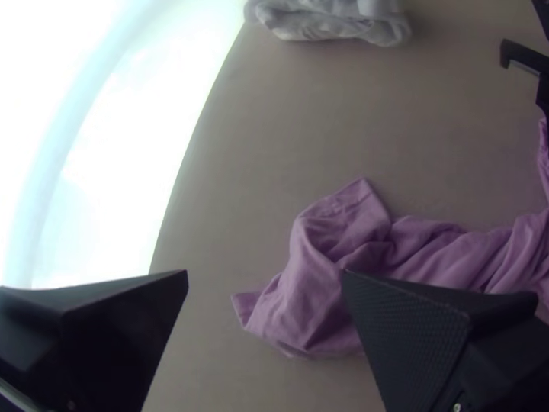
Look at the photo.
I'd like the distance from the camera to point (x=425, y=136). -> Approximately 23.5 centimetres.
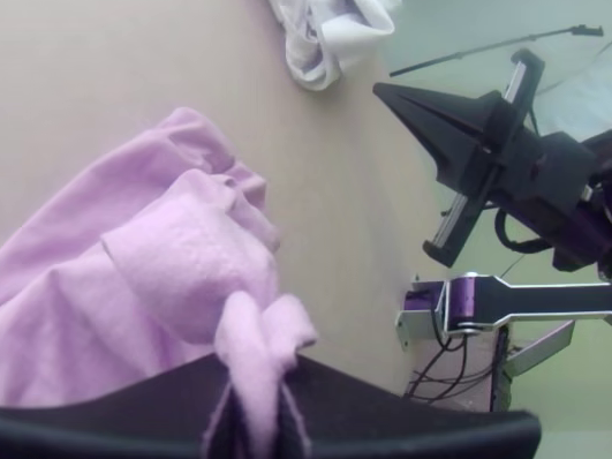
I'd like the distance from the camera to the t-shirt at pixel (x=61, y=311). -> Approximately 16.7 centimetres.
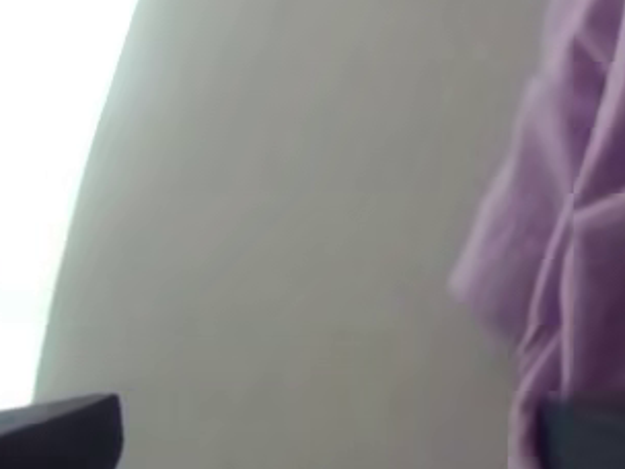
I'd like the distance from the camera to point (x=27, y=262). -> Approximately 50.9 centimetres.
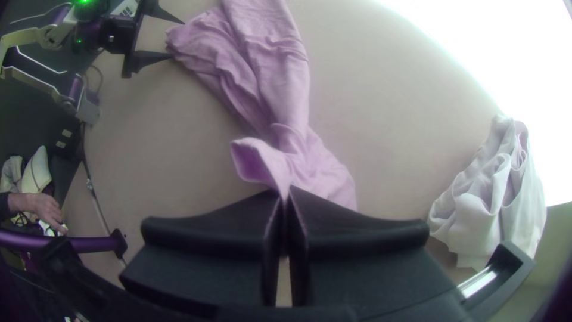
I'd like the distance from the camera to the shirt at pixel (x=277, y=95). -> Approximately 26.2 centimetres.
